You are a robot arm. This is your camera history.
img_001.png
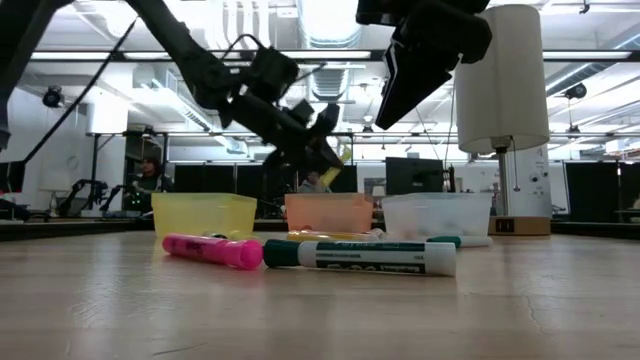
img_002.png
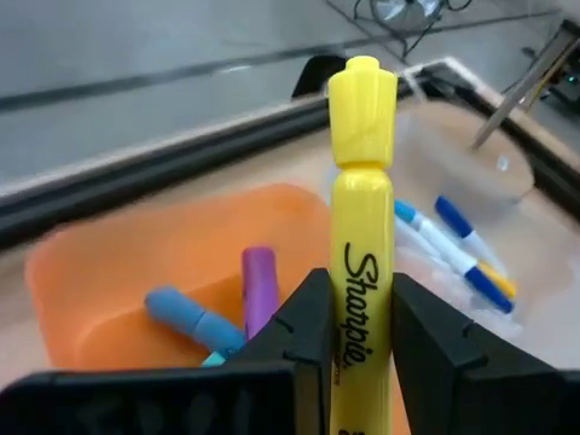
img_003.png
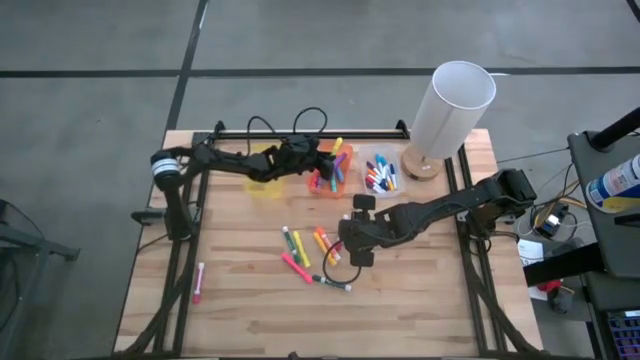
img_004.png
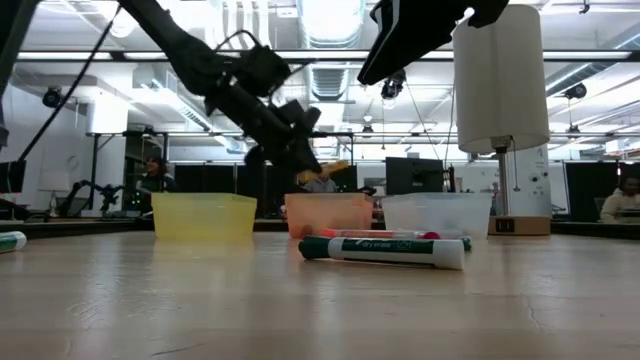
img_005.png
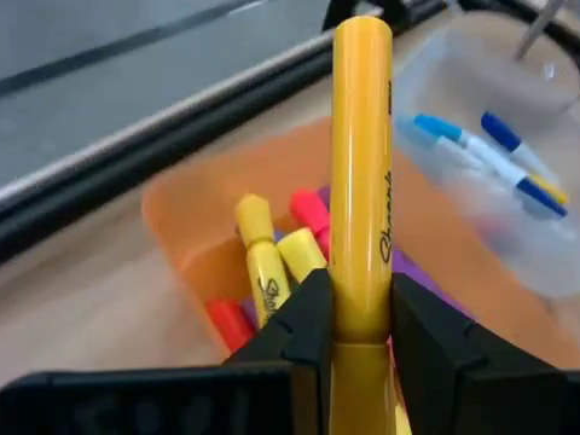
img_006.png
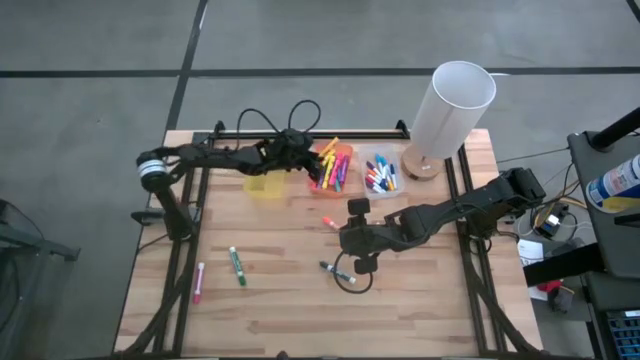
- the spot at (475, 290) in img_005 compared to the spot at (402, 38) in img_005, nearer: the spot at (475, 290) in img_005
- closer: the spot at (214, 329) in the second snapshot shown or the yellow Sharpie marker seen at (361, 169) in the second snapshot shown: the yellow Sharpie marker seen at (361, 169) in the second snapshot shown
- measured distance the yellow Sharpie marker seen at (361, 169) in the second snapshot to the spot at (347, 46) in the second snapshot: 103.4 inches
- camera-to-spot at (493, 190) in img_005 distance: 10.8 inches
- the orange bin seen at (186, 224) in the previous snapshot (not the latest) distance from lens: 8.2 inches
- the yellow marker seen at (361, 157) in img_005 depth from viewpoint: 3.8 inches
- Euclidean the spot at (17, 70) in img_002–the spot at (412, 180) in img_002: 63.2 inches
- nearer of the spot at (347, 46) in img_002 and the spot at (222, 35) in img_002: the spot at (222, 35) in img_002
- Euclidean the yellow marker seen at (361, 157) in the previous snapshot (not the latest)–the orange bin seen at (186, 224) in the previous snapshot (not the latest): 5.2 inches
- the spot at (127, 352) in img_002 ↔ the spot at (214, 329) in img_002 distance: 1.6 inches
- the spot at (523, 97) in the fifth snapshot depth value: 12.4 inches
